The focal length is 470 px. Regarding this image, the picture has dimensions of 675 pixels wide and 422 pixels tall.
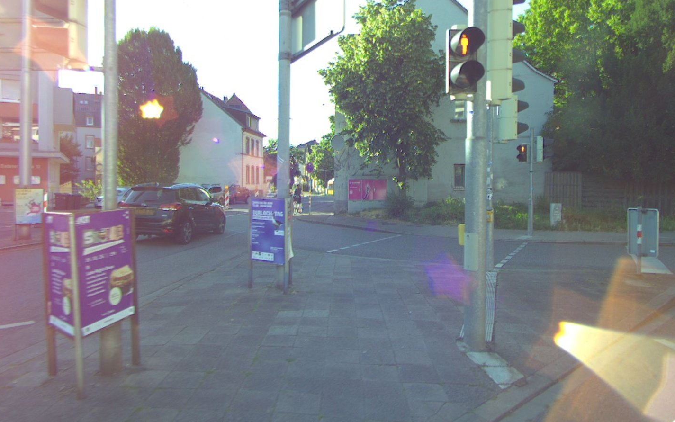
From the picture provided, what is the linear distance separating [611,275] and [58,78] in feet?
159

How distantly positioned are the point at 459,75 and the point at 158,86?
42196 millimetres

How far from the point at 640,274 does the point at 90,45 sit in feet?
27.3

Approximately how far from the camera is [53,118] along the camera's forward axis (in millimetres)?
36271

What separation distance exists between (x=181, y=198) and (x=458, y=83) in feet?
31.9

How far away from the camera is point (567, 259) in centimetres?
1044

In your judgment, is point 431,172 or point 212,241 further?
point 431,172

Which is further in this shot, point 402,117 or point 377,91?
point 402,117

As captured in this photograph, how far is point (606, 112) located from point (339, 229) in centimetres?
1267

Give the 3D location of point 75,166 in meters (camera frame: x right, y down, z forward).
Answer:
(-36.06, -5.92, 62.47)

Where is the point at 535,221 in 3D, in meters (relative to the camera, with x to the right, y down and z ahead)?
(6.23, 0.31, 15.33)

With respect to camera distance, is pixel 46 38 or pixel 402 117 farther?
pixel 402 117

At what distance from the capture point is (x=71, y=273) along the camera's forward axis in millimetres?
7682

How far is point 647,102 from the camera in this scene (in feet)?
63.0

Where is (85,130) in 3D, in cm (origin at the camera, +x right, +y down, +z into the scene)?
(-3997, -1229, 7189)

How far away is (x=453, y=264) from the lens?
28.8ft

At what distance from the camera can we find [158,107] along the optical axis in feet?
135

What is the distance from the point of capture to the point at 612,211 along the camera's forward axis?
697 inches

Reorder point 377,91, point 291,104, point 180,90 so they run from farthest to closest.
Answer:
point 180,90 → point 377,91 → point 291,104

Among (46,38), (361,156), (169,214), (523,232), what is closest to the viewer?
(46,38)

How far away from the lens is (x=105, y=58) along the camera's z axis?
3.54 meters

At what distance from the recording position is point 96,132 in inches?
2859

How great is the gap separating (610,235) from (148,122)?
38.9 meters
